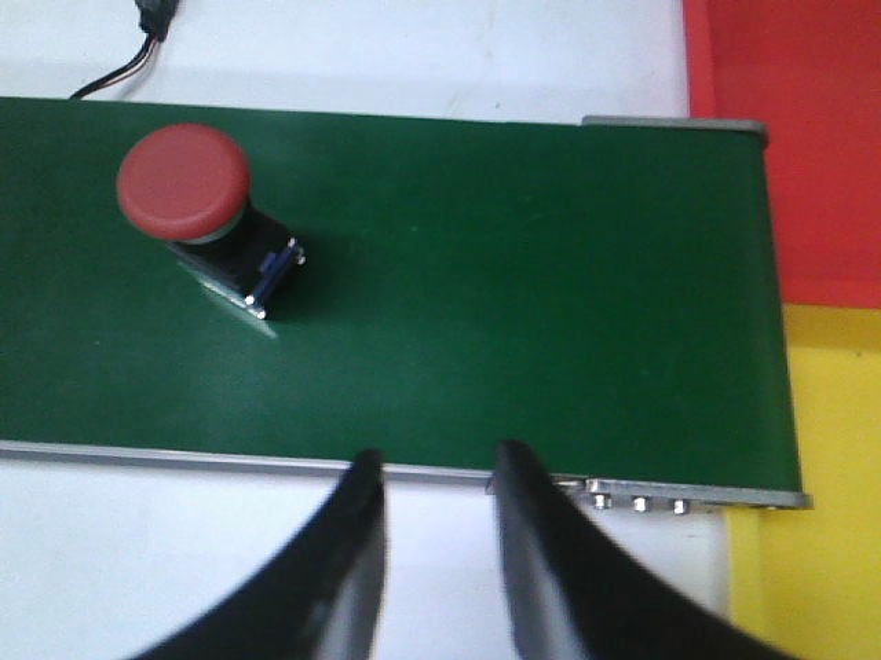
**Question:** What's the along-axis gap between the gripper tips and the red button at 185,178?
**Answer:** ~9.5 centimetres

**Question:** What's the approach distance from the fingertips to the red plastic tray at 793,65?
**Answer:** ~29.3 centimetres

**Question:** How far is the red button at 185,178 displaced sideways from the gripper fingers?
**Answer:** Left by 7.2 centimetres

